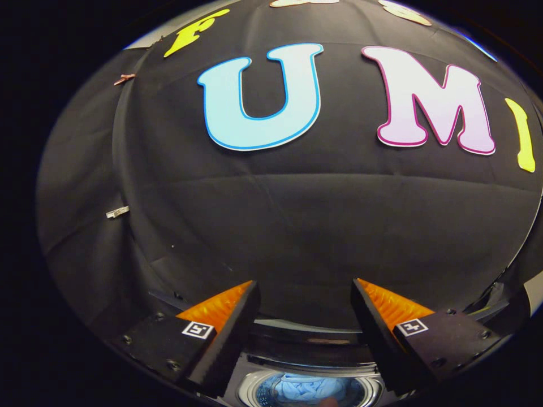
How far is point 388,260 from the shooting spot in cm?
37.9

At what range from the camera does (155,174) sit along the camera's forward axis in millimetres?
526

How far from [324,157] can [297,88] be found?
0.603 feet

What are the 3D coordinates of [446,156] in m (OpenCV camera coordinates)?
(0.367, -0.127, 0.253)

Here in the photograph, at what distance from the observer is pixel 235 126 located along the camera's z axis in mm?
383

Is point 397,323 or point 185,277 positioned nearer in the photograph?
point 397,323

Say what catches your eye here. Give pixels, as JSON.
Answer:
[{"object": "washing machine", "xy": [310, 373]}]

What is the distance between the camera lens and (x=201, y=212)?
502 mm

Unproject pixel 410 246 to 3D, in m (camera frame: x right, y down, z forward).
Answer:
(0.334, 0.119, 0.346)

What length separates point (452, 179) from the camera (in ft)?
0.857

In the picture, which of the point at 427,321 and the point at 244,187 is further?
the point at 244,187

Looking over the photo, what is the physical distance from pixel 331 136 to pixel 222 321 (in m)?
0.367

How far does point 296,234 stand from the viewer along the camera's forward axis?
428 mm

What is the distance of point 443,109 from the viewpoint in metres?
0.215

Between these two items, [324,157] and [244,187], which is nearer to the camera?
[324,157]

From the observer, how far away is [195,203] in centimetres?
49.8

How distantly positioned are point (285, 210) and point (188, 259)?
1.598 ft

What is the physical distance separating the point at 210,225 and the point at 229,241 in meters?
0.074
